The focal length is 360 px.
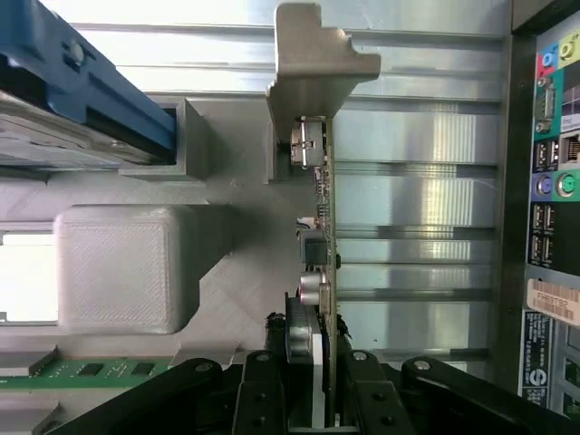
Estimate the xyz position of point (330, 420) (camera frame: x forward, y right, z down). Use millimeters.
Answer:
(112, 13, 63)

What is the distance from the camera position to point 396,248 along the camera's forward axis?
0.23 metres

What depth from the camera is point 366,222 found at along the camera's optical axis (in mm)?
224

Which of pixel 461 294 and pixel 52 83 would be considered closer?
pixel 52 83

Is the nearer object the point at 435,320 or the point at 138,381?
the point at 138,381

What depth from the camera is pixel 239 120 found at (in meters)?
0.21

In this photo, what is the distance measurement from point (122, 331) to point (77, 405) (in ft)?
0.63

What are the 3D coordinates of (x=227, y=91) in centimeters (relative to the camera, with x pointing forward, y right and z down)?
(21.7, -3.7, -8.0)

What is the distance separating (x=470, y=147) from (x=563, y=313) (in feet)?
0.35

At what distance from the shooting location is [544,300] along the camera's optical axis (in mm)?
196

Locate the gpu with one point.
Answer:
[323, 213]

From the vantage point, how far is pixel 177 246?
7.7cm

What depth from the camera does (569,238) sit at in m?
0.18

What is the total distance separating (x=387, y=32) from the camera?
217 millimetres

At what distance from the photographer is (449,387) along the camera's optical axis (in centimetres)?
9.1

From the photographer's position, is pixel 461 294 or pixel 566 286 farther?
pixel 461 294

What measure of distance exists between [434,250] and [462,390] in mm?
147

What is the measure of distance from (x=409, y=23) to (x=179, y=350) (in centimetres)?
24.4
